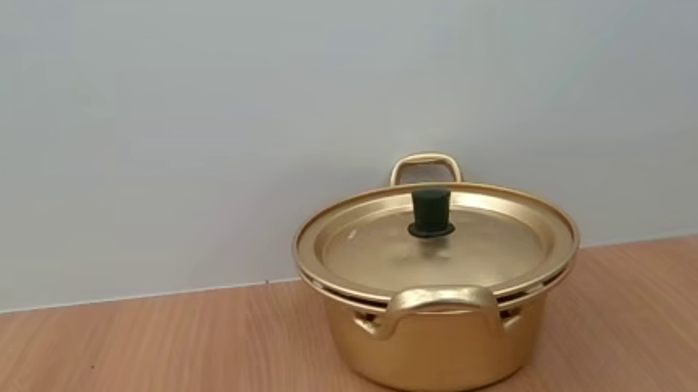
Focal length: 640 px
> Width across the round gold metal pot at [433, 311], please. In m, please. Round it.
about 0.16 m
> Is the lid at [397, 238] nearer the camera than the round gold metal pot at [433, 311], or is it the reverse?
the round gold metal pot
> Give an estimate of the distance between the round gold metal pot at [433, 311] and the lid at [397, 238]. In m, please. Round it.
about 0.08 m
